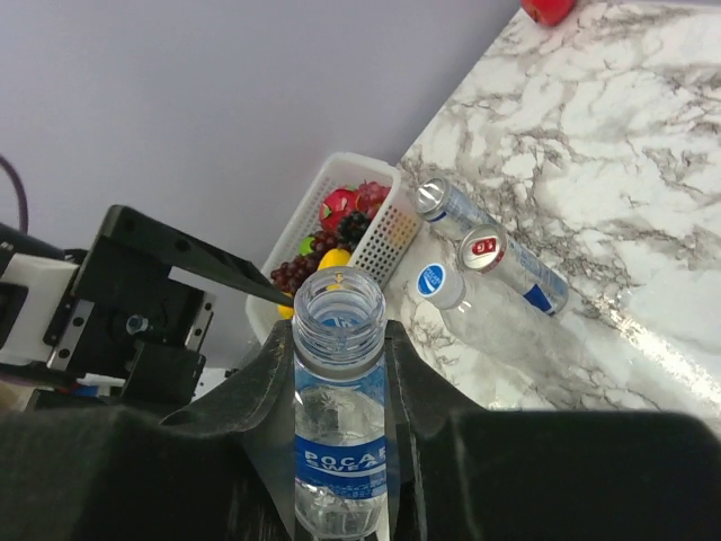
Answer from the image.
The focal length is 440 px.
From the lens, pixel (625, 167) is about 0.49 metres away.
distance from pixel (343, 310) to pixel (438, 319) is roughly 0.49 metres
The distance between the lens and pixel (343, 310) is 0.13 metres.
